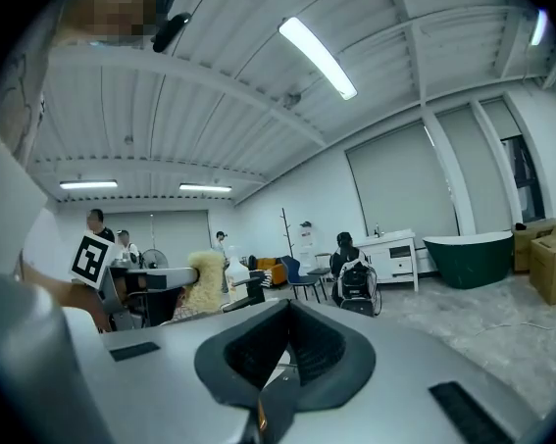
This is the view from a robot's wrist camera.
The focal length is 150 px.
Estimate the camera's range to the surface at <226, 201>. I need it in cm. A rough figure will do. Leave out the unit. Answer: 518
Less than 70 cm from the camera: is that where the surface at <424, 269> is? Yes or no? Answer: No
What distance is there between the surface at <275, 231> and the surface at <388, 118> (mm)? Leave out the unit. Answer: 3610
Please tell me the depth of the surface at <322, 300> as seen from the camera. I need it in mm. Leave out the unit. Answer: 2081
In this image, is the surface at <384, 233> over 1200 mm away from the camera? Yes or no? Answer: Yes
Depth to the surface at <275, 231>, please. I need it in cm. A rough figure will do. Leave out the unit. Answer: 398
